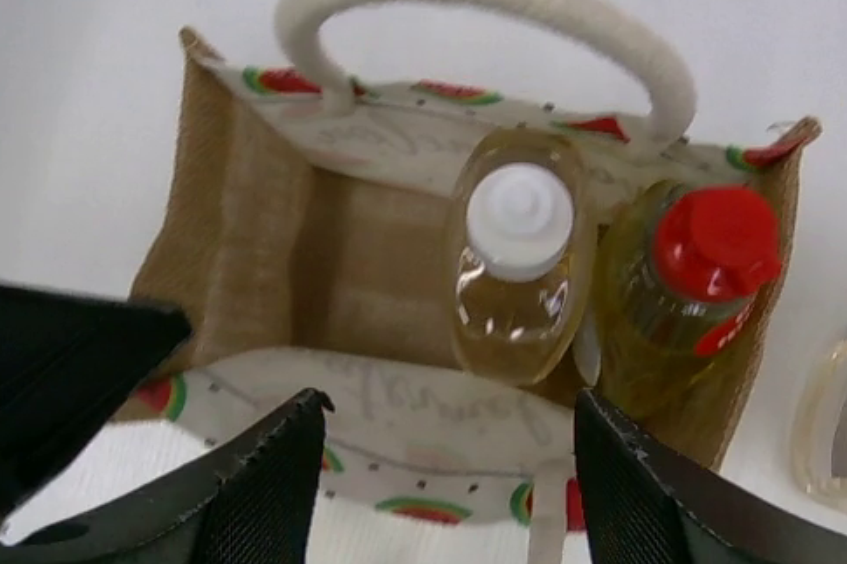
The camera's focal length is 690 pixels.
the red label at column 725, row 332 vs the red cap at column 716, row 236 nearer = red cap
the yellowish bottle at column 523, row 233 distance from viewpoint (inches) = 7.6
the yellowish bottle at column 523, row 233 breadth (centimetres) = 4.7
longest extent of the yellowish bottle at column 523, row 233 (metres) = 0.086
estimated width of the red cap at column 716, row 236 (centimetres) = 3.1
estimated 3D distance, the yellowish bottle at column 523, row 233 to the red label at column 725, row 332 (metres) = 0.070
